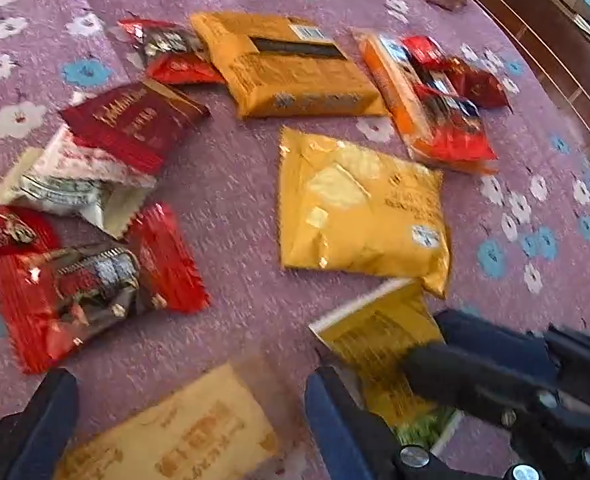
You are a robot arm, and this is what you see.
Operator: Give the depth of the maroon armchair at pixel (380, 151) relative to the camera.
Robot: I can't see the maroon armchair here.
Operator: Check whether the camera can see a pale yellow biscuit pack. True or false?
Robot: True.
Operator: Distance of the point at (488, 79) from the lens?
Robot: 273 mm.
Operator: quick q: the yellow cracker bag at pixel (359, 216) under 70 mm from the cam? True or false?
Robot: False.
